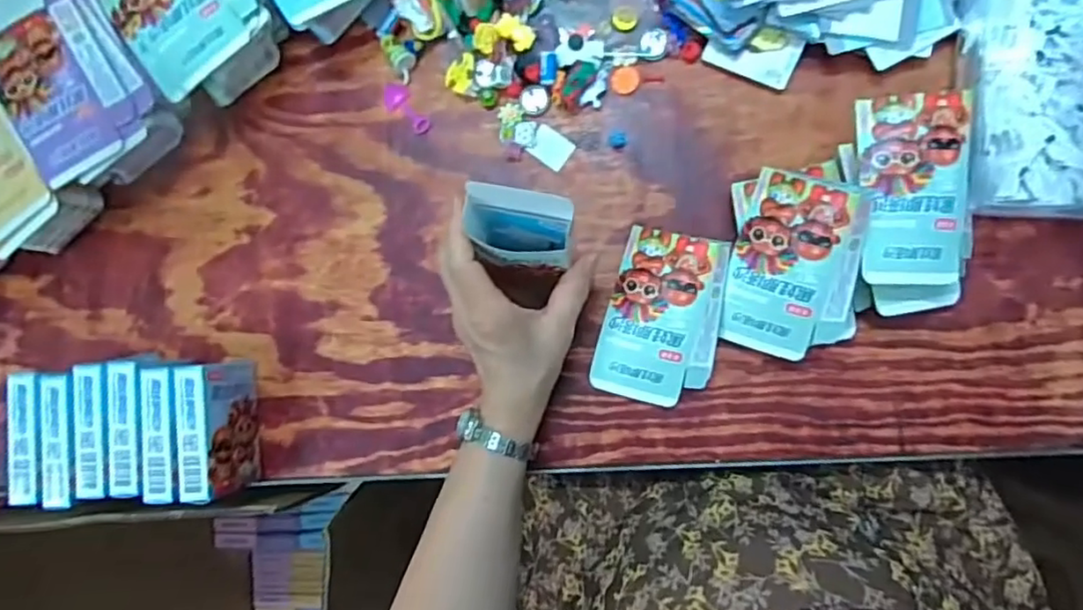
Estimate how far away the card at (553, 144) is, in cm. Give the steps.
Edge pixels: (536, 130), (572, 155)
Real size ≈ 3.3 cm
Apparent size = √((572 - 536)² + (155 - 130)²) = 44 px
Focal length ≈ 640 px
Distance = focal length × real size / apparent size = 640 × 3.3 / 44 = 48.0 cm
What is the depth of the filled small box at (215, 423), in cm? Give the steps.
Edge pixels: (213, 363), (218, 498)
Real size ≈ 9.9 cm
Apparent size = √((218 - 213)² + (498 - 363)²) = 135 px
Distance = focal length × real size / apparent size = 640 × 9.9 / 135 = 46.9 cm
